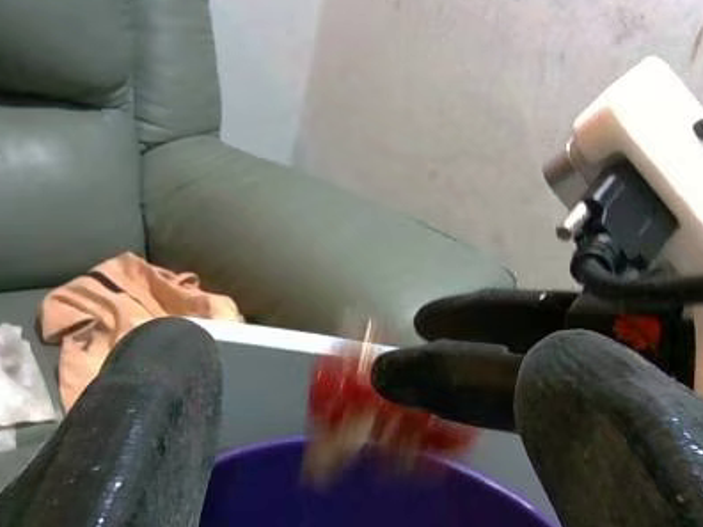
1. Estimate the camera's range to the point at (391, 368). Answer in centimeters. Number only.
23.0
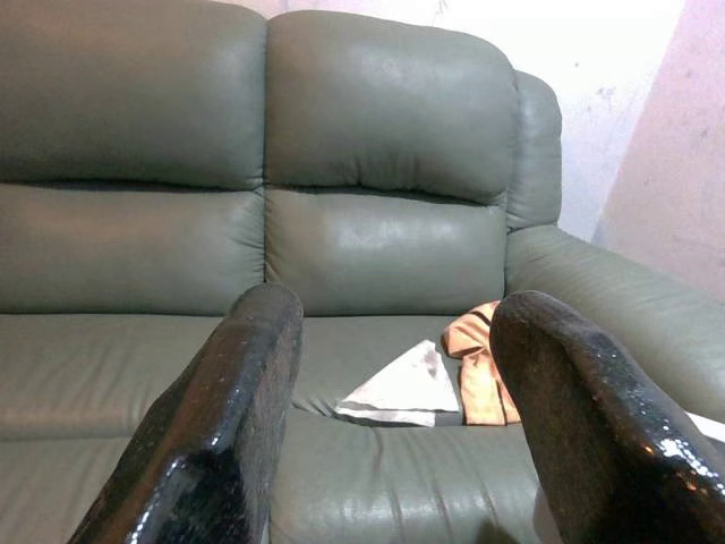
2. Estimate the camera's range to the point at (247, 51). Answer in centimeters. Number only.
84.0
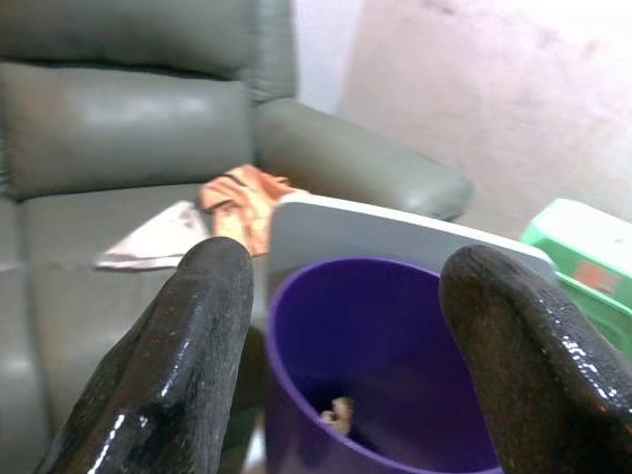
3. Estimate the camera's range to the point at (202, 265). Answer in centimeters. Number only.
8.2
